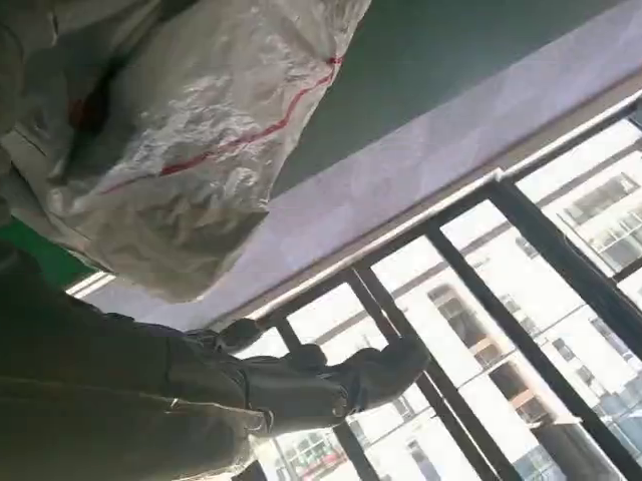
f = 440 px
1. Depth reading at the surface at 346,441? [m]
2.81 m.
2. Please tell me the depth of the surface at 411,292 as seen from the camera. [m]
3.24 m.
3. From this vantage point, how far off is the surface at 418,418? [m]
2.85 m.
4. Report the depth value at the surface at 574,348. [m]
2.92 m.
